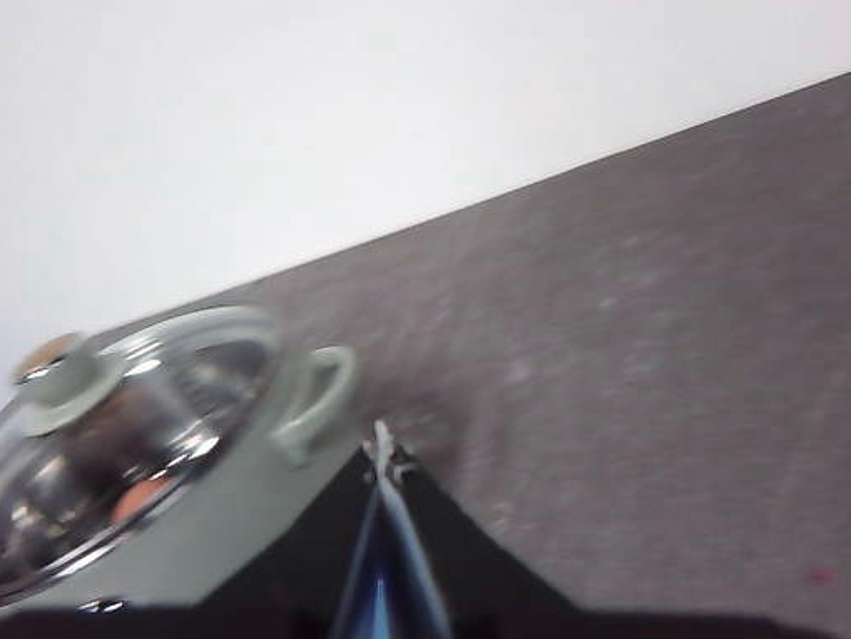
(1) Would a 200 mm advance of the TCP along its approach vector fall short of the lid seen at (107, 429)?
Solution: yes
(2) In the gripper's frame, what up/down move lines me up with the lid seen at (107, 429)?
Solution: 172 mm down
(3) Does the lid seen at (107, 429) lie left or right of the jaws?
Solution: left
